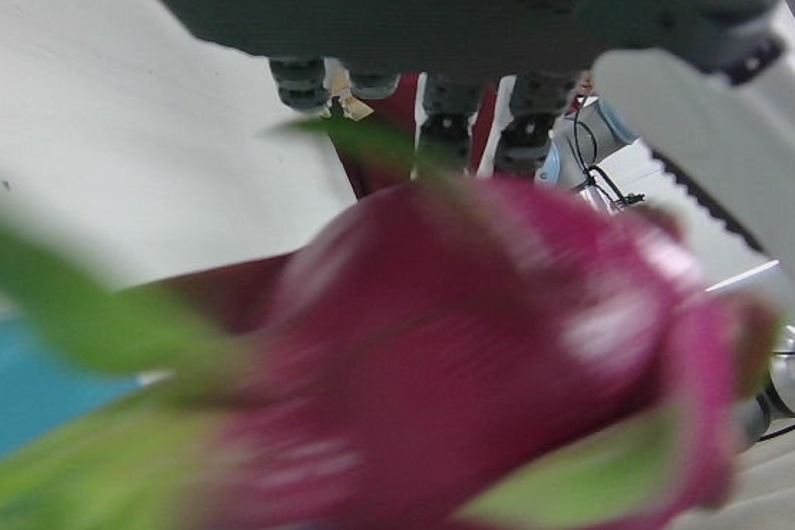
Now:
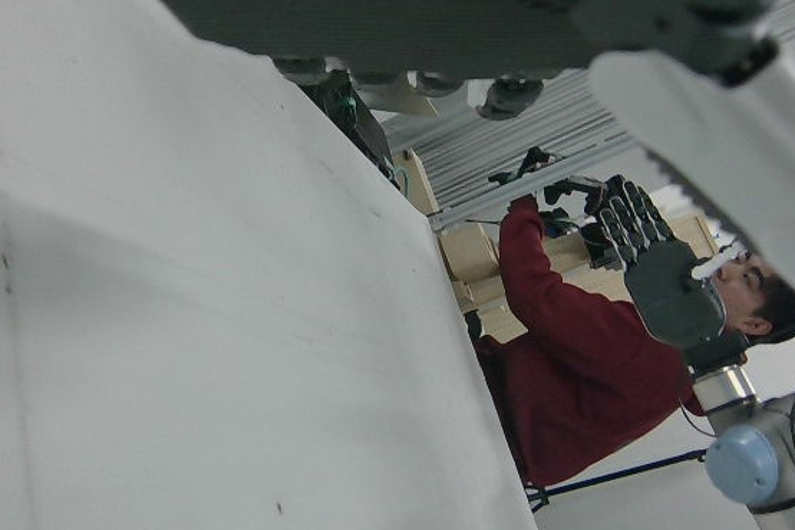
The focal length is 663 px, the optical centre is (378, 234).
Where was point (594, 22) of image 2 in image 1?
on the gripper
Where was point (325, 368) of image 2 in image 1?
[75, 68]
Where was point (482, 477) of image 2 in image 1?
[315, 214]
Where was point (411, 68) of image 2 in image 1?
on the gripper
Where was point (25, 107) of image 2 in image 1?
out of view
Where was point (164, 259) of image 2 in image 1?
out of view
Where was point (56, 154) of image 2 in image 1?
out of view
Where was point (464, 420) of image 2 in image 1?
[294, 164]
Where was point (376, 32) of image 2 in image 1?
on the gripper
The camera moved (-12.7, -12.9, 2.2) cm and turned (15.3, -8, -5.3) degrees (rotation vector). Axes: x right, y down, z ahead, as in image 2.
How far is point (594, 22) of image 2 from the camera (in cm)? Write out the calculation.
Same point in image 1: it moves with the camera, so can't triangulate
Depth by eye ~ 8.1 cm
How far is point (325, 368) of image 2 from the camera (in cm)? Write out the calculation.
Same point in image 1: (75, 68)
Lens distortion: small
With the camera's turn undone = (75, 68) rotated by (-15.3, 8, 5.3) degrees = (196, 231)
Parallax in y = 231 - 368 = -137 px
Pixels from centre = 231 - 234 = -3 px
Depth = (focal length * move down - pixels from centre * move ahead) / parallax = (663 * (-12.9) - (-3) * 2.2) / (-137) = (-8552.7 - (-6.6)) / (-137) = -8546.1 / (-137) = 62.4 cm
